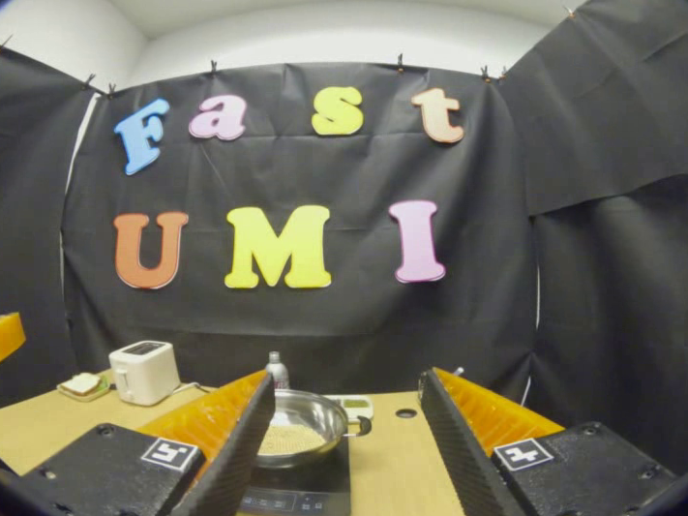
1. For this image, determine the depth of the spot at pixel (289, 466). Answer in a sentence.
The spot at pixel (289, 466) lies at roughly 14.3 inches from the camera.
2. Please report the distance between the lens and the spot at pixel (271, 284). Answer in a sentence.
Seen from the camera, the spot at pixel (271, 284) lies at a depth of 41.3 inches.
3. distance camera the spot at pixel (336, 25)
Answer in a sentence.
The camera depth at the spot at pixel (336, 25) is 48.4 inches.
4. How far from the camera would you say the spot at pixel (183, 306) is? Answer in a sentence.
The spot at pixel (183, 306) lies at roughly 39.4 inches from the camera.
